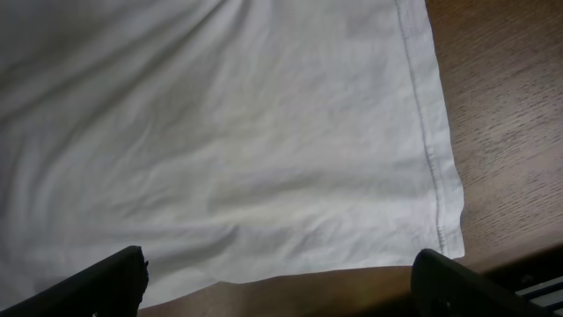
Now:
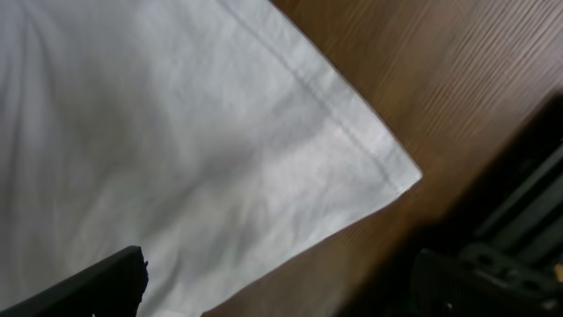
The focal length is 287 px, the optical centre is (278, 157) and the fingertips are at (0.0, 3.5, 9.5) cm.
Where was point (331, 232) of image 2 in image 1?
[377, 265]
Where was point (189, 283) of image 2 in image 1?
[236, 256]
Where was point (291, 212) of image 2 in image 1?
[356, 237]
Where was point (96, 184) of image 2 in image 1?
[203, 139]
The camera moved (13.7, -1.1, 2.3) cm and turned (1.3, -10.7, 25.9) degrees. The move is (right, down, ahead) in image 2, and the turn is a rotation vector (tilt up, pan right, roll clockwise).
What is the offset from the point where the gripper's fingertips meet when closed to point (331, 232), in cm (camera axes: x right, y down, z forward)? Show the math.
Match in image 1: (377, 265)
Lens distortion: small
Corrected for the turn = (377, 265) rotated by (-1.3, 10.7, -25.9) degrees = (486, 211)
Disparity in x = 486 − 331 = 155 px
Pixels from centre = 486 − 278 = 208 px
Depth = (focal length × move right − pixels from centre × move ahead) ÷ disparity = (287 × 13.7 − 208 × 2.3) ÷ 155 = (3931.9 − 478.4) ÷ 155 = 3453.5 ÷ 155 = 22.3 cm
Right of the camera = (x − centre x) × depth ÷ focal length = (331 − 278) × 22.3 ÷ 287 = 4.1 cm
Down from the camera = (y − centre y) × depth ÷ focal length = (232 − 157) × 22.3 ÷ 287 = 5.8 cm
From the fingertips = (right, down, depth) − fingertips = (4.1, 5.8, 22.3) − (0.0, 3.5, 9.5) = (4.1, 2.3, 12.8) cm
Would the fingertips close on that exact spot? no
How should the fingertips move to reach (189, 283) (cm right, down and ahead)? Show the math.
Match in image 1: (236, 256)
Lens distortion: small
Corrected for the turn = (236, 256) rotated by (-1.3, 10.7, -25.9) degrees = (337, 260)
Disparity in x = 337 − 189 = 148 px
Pixels from centre = 337 − 278 = 59 px
Depth = (focal length × move right − pixels from centre × move ahead) ÷ disparity = (287 × 13.7 − 59 × 2.3) ÷ 148 = (3931.9 − 135.7) ÷ 148 = 3796.2 ÷ 148 = 25.6 cm
Right of the camera ≈ -8.1 cm
Down from the camera ≈ 11.4 cm
From the fingertips = (right, down, depth) − fingertips = (-8.1, 11.4, 25.6) − (0.0, 3.5, 9.5) = (-8.1, 7.9, 16.1) cm
Would the fingertips close on that exact spot? no
